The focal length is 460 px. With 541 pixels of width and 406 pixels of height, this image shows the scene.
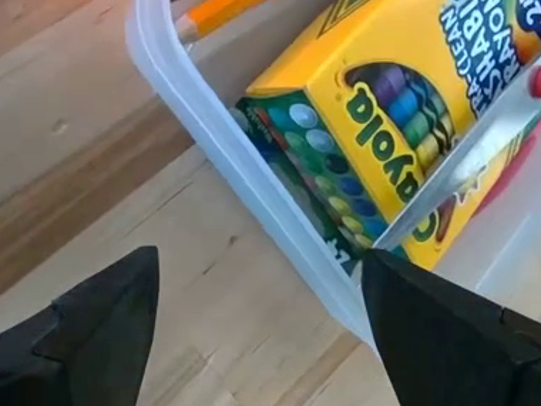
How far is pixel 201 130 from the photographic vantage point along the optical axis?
0.401 feet

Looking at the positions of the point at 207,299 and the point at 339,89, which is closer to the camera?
the point at 339,89

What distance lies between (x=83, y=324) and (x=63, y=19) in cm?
7.6

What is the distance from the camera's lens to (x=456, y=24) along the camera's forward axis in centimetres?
13.1

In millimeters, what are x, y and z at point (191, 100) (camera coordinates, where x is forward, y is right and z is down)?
(117, -21, -27)

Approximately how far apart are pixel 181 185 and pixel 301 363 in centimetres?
7.8

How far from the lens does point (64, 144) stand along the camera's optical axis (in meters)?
0.11

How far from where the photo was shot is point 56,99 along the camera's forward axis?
0.349ft

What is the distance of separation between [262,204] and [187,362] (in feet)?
0.17

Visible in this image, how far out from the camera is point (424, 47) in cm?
12.6

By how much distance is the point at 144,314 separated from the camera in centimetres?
8.9

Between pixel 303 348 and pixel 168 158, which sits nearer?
pixel 168 158

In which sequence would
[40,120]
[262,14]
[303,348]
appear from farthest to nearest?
[303,348], [262,14], [40,120]

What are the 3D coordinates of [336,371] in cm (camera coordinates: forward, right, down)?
(17.2, 2.4, 6.1)

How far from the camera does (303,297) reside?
0.16 meters

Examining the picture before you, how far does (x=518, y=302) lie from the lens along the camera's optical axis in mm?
230

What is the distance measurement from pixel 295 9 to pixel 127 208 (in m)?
0.08
